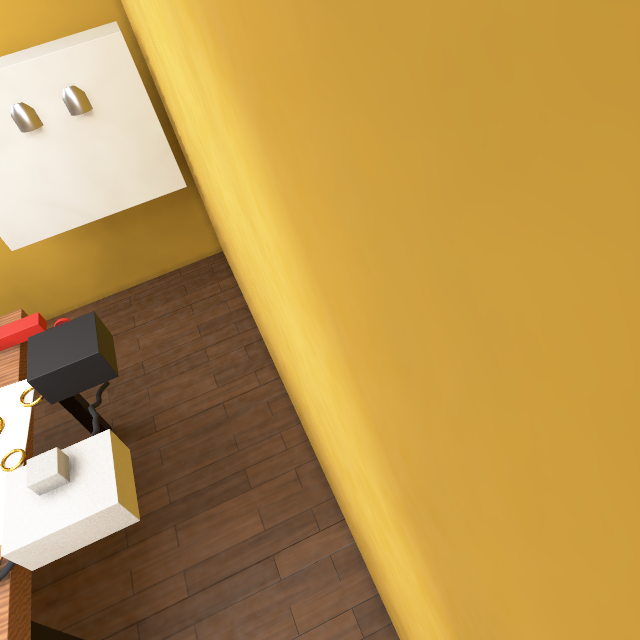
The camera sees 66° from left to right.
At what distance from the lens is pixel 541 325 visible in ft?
0.353

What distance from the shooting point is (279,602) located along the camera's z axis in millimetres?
1632

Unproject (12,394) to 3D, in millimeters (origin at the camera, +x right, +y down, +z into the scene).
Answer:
(-912, 221, 1447)

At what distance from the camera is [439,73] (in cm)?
10.5

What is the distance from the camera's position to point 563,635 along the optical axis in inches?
6.75

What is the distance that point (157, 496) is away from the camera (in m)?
1.963

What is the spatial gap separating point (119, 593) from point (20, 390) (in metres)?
0.835

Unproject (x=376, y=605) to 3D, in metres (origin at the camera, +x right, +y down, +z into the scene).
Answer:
(0.183, 0.923, 1.579)

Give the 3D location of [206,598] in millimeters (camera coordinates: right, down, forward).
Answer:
(-390, 958, 1678)

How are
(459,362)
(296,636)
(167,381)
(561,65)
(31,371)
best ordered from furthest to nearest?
(167,381), (296,636), (31,371), (459,362), (561,65)

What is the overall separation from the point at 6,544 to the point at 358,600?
3.510 feet

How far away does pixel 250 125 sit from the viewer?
34.7 centimetres

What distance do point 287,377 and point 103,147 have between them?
115.9 centimetres

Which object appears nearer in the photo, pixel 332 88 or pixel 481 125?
pixel 481 125

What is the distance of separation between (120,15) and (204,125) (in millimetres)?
1788

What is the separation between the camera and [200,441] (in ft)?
6.893

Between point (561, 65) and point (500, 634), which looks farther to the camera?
point (500, 634)

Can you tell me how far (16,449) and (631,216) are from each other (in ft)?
5.042

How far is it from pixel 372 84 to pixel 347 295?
0.147 meters

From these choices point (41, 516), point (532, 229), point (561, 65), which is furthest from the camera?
point (41, 516)

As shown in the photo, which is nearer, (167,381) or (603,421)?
(603,421)

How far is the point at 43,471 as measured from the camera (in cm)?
106.4

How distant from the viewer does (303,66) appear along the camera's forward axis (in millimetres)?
188
